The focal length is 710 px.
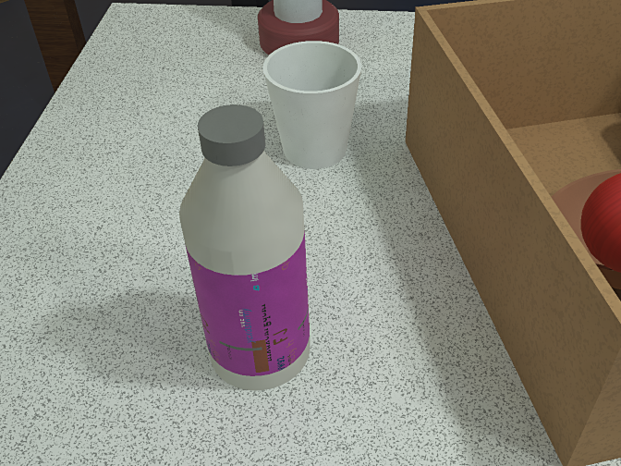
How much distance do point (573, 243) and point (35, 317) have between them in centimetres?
33.5

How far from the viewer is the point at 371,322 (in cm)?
45.7

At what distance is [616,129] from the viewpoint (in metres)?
0.59

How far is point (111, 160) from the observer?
585 mm

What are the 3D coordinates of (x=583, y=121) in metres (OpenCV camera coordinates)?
(0.233, -0.095, 0.600)

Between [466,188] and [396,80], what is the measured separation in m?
0.23

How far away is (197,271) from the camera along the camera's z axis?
366mm

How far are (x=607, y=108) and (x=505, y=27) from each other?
14.1 centimetres

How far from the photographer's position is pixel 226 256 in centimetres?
34.4

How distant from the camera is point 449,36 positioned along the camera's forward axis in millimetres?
523

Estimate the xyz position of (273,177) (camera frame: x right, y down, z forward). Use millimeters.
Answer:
(-17, -27, 343)

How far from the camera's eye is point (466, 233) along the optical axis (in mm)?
477

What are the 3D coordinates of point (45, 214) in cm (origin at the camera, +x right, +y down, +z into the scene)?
(-19.7, -1.3, 54.0)

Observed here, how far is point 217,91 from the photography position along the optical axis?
0.65 m

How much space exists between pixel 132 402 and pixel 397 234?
0.705 feet

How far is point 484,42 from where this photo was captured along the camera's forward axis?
0.53m
